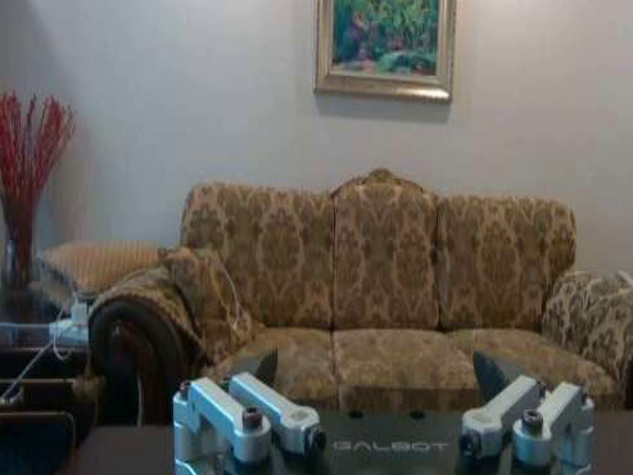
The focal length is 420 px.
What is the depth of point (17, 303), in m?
1.771
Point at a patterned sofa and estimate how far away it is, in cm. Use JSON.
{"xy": [376, 284], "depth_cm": 199.1}
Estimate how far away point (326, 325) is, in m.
1.929
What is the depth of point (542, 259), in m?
2.086
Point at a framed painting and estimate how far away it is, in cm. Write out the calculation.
Position in the image: (387, 17)
Edges: (317, 12), (454, 19)
Size in the image = √((454 − 317)² + (19 − 12)²) = 137 px
Actual size ≈ 75.6 cm
Distance = focal length × actual size / size in the image = 420 × 75.6 / 137 = 231.8 cm
